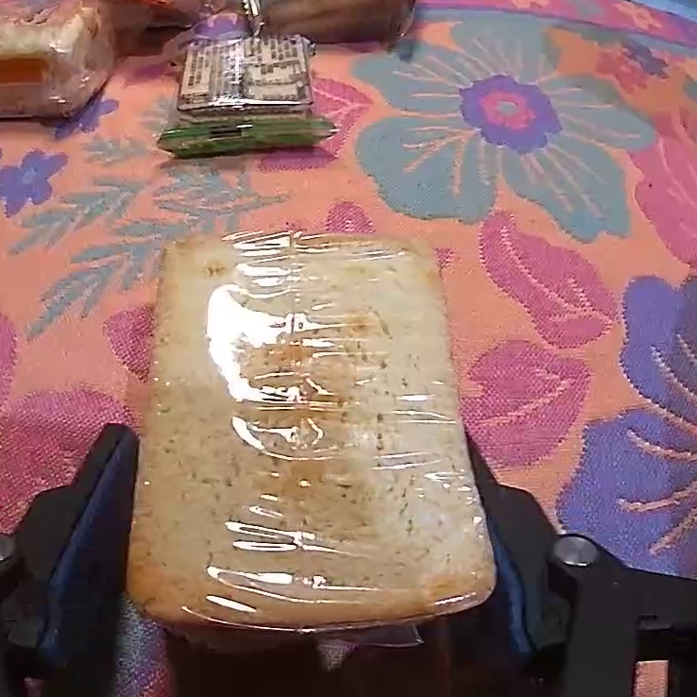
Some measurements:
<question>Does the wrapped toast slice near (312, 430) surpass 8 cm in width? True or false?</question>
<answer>False</answer>
